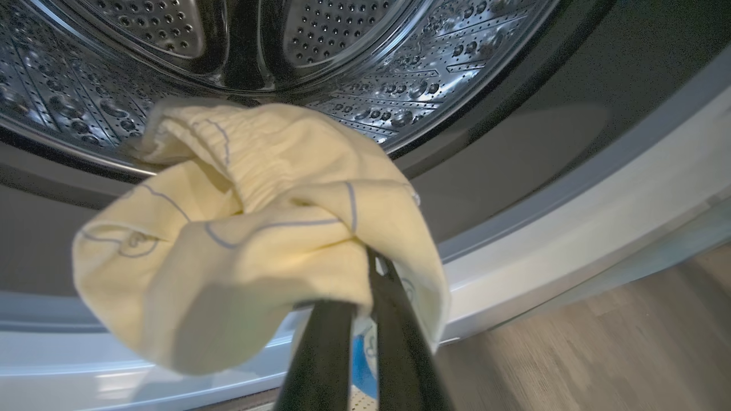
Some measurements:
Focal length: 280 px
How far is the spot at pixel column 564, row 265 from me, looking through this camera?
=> 185 mm
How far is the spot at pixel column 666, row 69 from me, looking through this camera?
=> 93 mm
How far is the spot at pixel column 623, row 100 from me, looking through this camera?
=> 106 mm
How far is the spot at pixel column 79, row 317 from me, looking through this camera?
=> 108 mm
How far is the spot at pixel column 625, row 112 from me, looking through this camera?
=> 105 mm
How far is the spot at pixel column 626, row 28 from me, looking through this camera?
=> 105 mm
